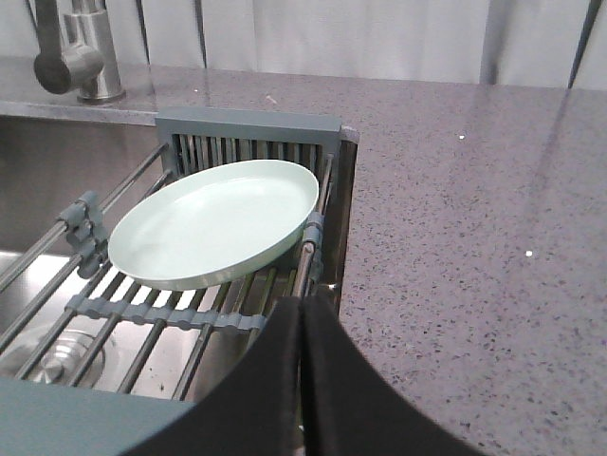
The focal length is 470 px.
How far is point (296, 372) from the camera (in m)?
0.084
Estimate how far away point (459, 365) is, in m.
0.209
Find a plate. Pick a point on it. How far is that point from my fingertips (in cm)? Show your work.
Where the fingertips would meet: at (303, 331), depth ≈ 12.0 cm
Plate: at (216, 223), depth ≈ 41.2 cm
Forward = object depth - fingertip depth = 41.2 - 12.0 = 29.2 cm
Right of the fingertips ≈ -7.6 cm
Down from the fingertips ≈ -2.1 cm
Straight-line distance = sqrt(forward^2 + right^2 + down^2) = sqrt(29.2^2 + (-7.6)^2 + (-2.1)^2) = 30.2 cm
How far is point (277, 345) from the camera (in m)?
0.090
